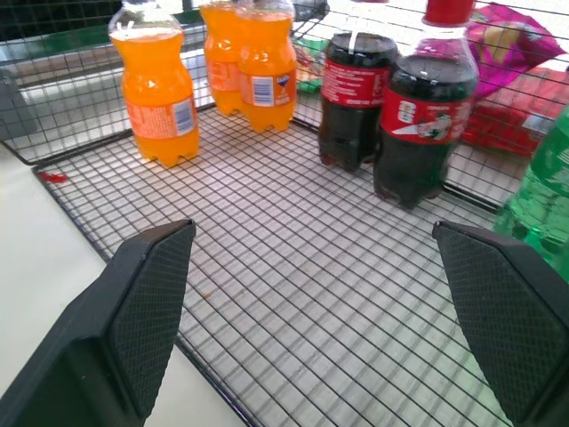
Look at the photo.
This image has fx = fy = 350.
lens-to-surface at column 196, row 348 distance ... 8.0 in.
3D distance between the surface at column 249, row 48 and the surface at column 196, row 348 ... 11.5 in.
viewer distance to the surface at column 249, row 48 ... 14.1 in.
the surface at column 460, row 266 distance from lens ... 3.5 in.
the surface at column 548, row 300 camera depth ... 2.4 in.
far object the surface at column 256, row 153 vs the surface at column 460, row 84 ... The surface at column 256, row 153.
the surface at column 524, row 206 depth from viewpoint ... 9.1 in.
